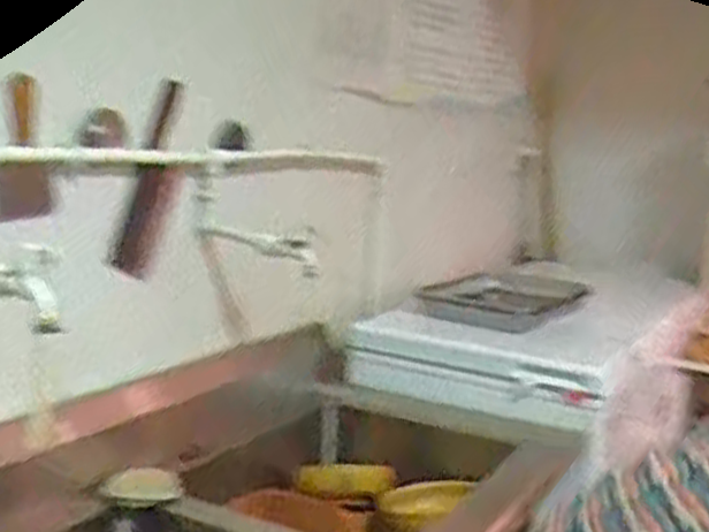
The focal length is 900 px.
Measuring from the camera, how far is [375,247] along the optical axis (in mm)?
1868

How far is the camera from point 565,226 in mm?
2850

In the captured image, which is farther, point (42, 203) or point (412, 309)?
point (412, 309)

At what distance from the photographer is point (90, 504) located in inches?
52.67

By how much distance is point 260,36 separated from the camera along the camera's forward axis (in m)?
1.727

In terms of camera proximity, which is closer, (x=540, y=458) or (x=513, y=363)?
(x=540, y=458)

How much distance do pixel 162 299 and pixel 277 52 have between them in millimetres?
549

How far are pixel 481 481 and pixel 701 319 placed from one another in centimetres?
108.4

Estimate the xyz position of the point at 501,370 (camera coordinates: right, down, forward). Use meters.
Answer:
(0.292, 0.207, 1.776)

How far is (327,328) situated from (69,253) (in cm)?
65.7

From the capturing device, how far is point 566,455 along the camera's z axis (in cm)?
148.8

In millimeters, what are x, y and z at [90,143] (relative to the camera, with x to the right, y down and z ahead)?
(-375, -174, 1300)

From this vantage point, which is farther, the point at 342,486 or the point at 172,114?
the point at 342,486

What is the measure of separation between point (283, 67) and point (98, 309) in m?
0.631

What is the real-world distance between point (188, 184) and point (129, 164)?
0.126 m

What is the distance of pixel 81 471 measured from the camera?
4.384ft

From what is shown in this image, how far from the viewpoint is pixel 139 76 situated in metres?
1.332

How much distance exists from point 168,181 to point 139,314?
22.5 centimetres

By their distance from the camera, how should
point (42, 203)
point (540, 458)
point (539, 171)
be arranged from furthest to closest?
point (539, 171)
point (540, 458)
point (42, 203)

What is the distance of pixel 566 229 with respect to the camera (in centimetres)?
283.6

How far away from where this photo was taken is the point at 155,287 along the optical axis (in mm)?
1501

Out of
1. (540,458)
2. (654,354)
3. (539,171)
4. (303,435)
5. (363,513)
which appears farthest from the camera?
(539,171)

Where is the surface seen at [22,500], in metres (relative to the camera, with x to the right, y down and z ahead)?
(-0.472, 0.333, 1.305)
